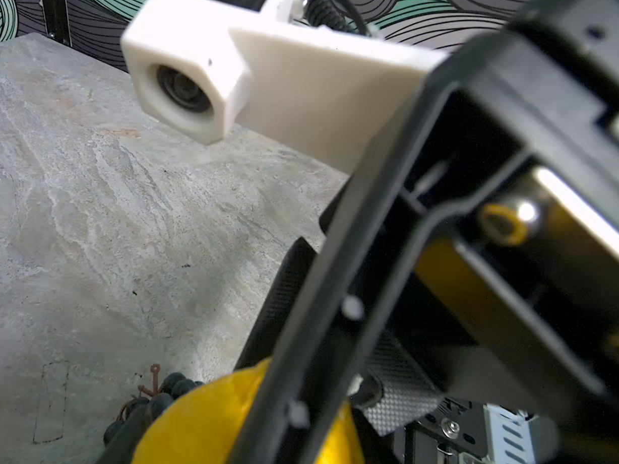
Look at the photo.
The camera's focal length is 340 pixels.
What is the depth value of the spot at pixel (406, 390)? 0.119m
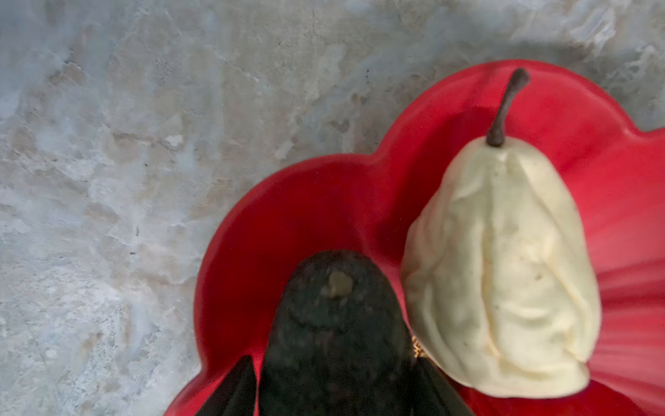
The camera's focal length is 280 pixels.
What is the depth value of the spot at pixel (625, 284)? 0.130m
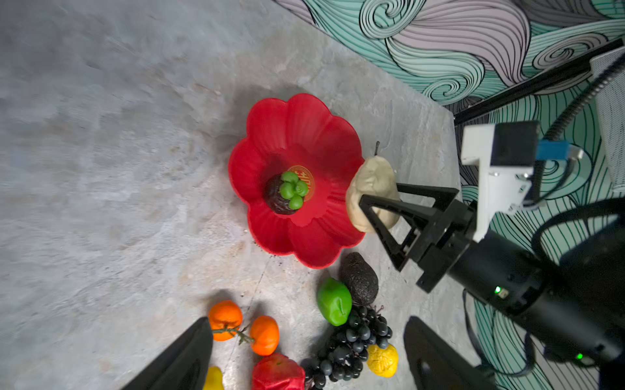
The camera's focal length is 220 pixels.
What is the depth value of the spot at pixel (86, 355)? 0.221m
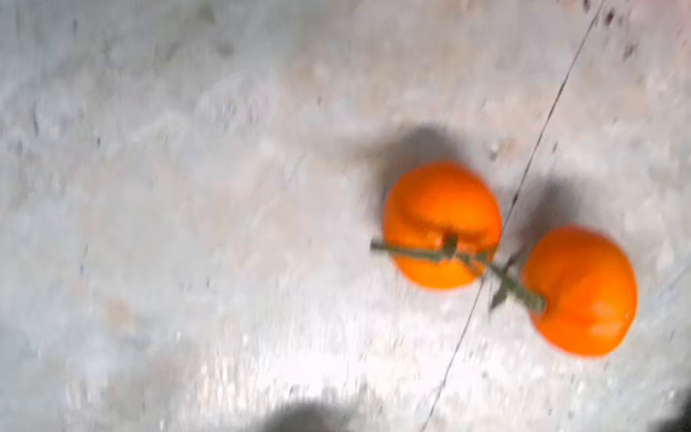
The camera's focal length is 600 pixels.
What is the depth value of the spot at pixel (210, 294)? 0.226m
